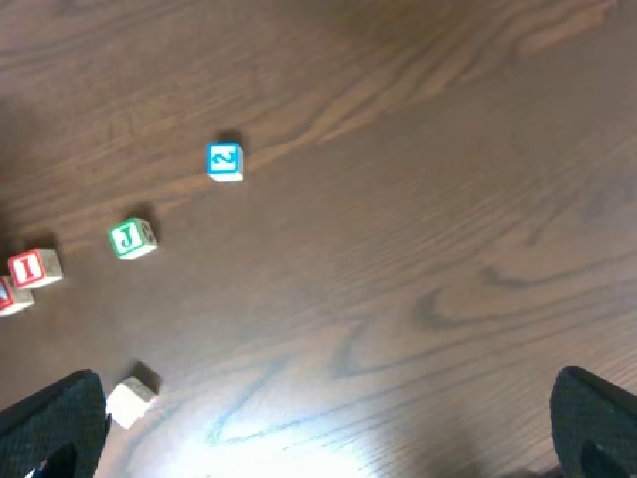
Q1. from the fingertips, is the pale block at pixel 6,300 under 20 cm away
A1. No.

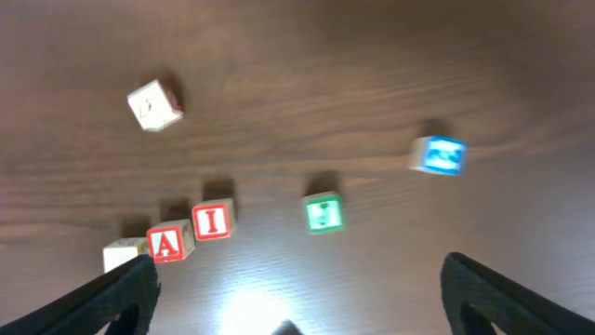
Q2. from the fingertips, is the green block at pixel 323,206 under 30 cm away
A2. Yes.

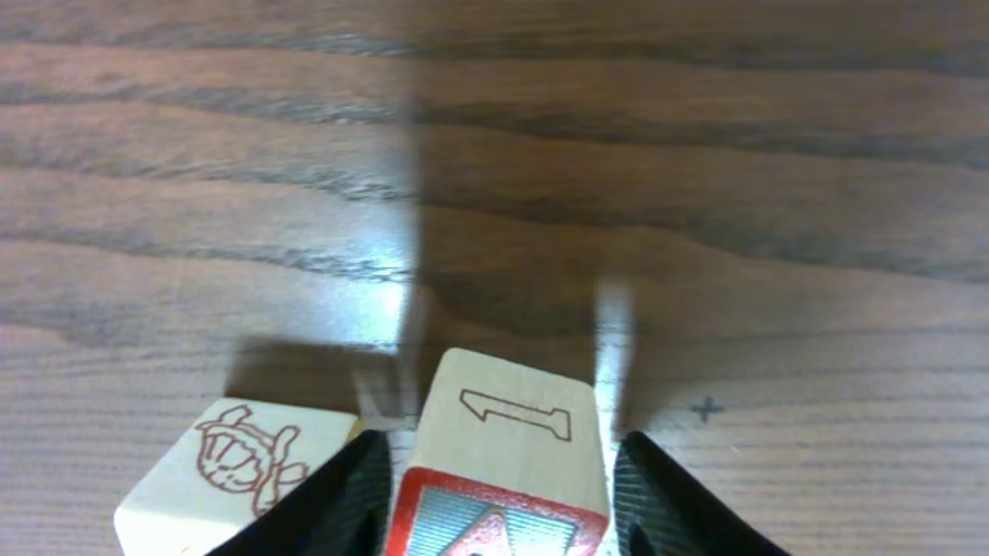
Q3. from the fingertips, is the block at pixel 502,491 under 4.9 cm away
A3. Yes.

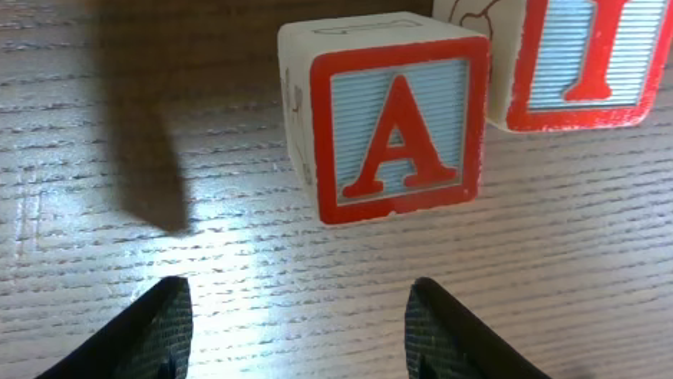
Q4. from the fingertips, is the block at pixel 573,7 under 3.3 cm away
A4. No.

